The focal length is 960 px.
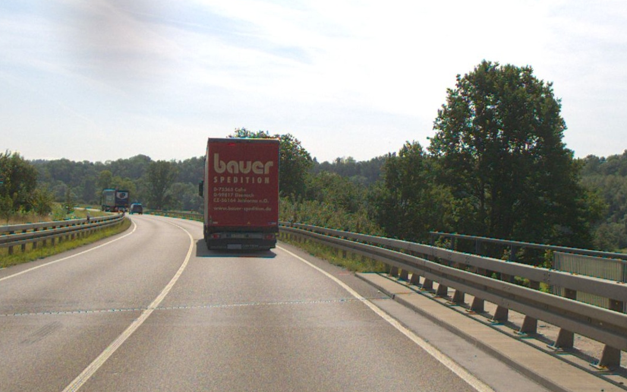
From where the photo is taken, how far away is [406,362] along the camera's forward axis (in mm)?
9891

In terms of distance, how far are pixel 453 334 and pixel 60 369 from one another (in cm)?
533

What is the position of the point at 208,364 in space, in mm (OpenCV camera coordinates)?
(-1058, 1619, 9640)

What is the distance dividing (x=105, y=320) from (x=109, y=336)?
1834 millimetres

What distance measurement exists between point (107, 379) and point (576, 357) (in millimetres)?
4785

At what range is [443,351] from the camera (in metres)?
10.7

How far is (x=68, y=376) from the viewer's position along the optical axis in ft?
29.0

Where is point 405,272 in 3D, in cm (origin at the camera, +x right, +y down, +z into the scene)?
(205, 164, 2144)

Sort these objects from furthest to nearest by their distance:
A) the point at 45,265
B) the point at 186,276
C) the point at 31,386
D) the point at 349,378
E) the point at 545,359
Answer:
the point at 45,265 → the point at 186,276 → the point at 545,359 → the point at 349,378 → the point at 31,386

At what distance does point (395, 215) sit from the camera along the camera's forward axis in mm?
77227

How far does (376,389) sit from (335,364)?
147cm

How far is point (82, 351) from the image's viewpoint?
10.3m

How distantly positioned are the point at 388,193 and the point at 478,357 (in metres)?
65.9

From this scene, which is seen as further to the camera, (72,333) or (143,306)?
(143,306)

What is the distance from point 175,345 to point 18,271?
1291cm

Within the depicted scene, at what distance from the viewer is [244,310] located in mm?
15062

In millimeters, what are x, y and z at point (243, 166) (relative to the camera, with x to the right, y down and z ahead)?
(-2435, -968, 33363)

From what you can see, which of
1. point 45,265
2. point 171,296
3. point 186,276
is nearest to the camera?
point 171,296

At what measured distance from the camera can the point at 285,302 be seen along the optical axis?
16.4m

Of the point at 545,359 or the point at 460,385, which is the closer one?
the point at 460,385

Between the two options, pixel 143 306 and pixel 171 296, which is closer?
pixel 143 306

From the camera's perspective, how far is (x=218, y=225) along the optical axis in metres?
33.4

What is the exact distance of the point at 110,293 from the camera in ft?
56.8
